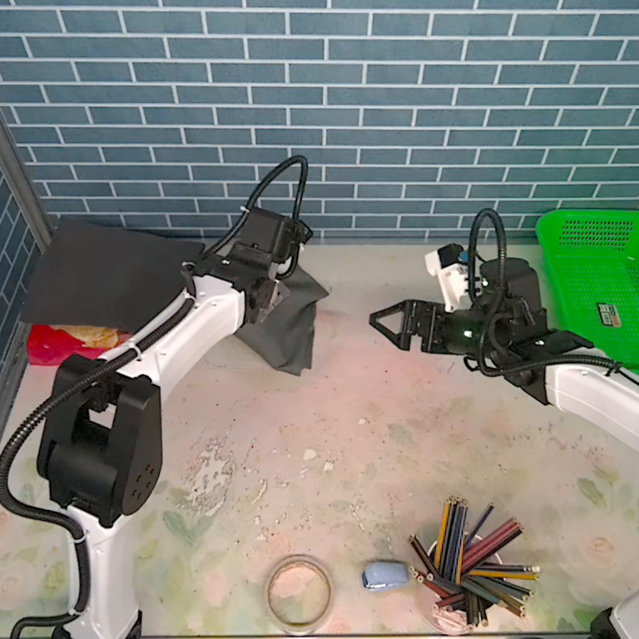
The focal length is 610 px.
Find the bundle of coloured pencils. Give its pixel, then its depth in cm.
(461, 565), 76.0 cm
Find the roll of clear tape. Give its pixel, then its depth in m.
(299, 594), 0.817 m
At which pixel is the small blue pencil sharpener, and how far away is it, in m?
(376, 577), 0.799 m
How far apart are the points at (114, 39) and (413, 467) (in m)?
0.80
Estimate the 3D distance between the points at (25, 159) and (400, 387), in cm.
78.7
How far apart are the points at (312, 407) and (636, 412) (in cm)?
55.0
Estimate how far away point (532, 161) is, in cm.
112.6
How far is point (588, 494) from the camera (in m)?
0.91
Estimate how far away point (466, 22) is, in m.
0.92
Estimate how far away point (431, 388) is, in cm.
102.4
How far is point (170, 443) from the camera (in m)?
0.96
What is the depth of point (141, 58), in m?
0.97
